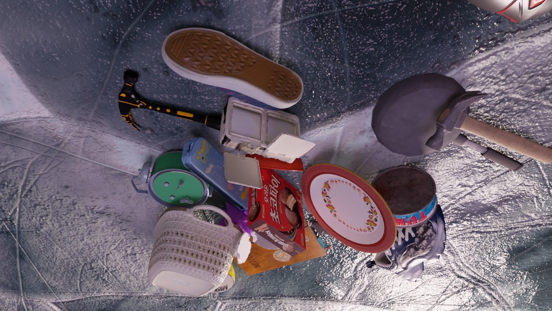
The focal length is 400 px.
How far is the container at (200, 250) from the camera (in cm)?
87.6
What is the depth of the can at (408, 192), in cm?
81.0
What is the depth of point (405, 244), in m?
0.905
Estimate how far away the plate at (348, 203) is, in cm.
82.4
